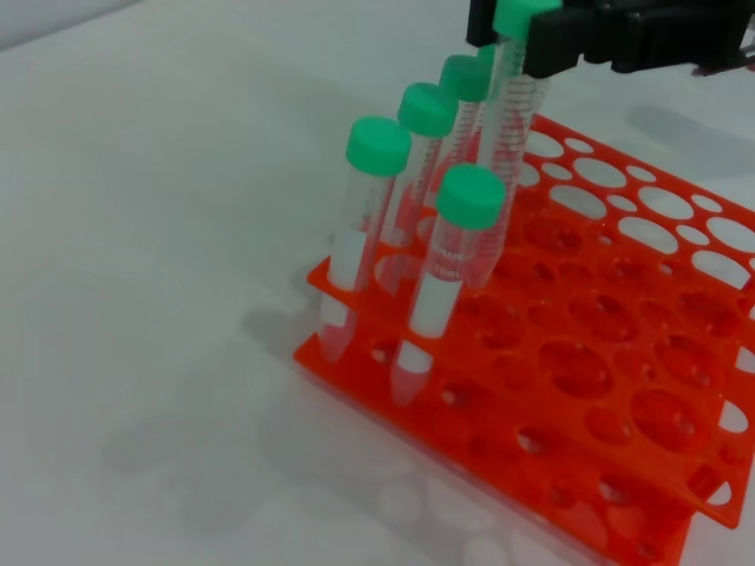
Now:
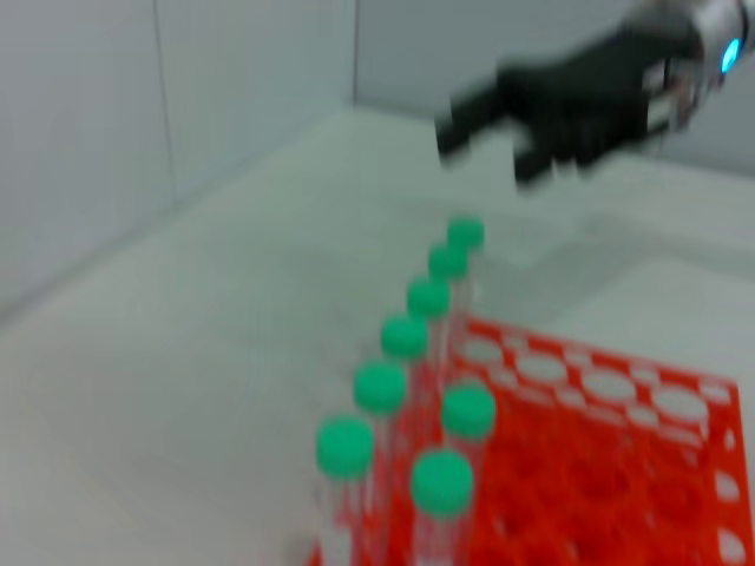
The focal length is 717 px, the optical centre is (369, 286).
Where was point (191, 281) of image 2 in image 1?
[239, 56]
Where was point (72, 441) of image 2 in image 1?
[101, 180]
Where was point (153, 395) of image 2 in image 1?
[188, 155]
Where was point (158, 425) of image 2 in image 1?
[190, 183]
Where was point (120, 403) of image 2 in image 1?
[153, 156]
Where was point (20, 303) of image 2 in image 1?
[60, 42]
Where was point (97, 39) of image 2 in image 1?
out of view
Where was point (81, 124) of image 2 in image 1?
out of view
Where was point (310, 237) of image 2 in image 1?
[370, 39]
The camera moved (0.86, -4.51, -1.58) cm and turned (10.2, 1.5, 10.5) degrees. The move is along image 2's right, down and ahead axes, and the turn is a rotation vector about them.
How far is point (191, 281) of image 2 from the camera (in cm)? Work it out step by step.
In image 1: (239, 56)
Lens distortion: small
Corrected for the turn = (239, 56) rotated by (-10.2, -1.5, -10.5) degrees = (198, 217)
Parallax in y = 217 - 281 = -64 px
Pixels from centre = 217 - 286 = -69 px
Depth = (focal length * move down - pixels from centre * move ahead) / parallax = (717 * (-4.51) - (-69) * (-1.58)) / (-64) = (-3233.67 - 109.02) / (-64) = -3342.69 / (-64) = 52.2 cm
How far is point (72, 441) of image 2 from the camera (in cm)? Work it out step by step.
In image 1: (101, 180)
Lens distortion: small
Corrected for the turn = (101, 180) rotated by (-10.2, -1.5, -10.5) degrees = (77, 360)
Parallax in y = 360 - 441 = -81 px
Pixels from centre = 360 - 286 = 74 px
Depth = (focal length * move down - pixels from centre * move ahead) / parallax = (717 * (-4.51) - 74 * (-1.58)) / (-81) = (-3233.67 - (-116.92)) / (-81) = -3116.75 / (-81) = 38.5 cm
